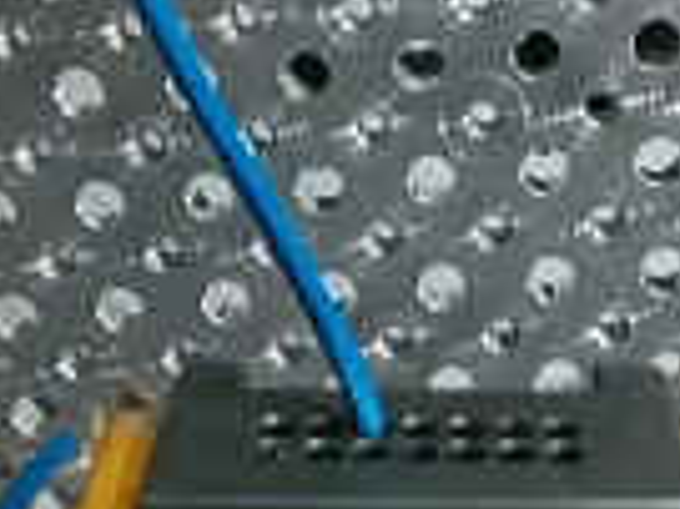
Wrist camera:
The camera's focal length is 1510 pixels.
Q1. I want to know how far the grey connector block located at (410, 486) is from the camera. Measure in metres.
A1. 0.116 m

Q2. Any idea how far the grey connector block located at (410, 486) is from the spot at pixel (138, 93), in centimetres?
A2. 17.2 cm

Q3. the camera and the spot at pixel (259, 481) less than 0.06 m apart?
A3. no

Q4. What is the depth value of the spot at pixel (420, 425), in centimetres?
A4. 12.5 cm

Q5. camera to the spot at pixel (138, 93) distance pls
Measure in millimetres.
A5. 277 mm

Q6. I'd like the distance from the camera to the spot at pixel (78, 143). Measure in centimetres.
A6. 28.2 cm

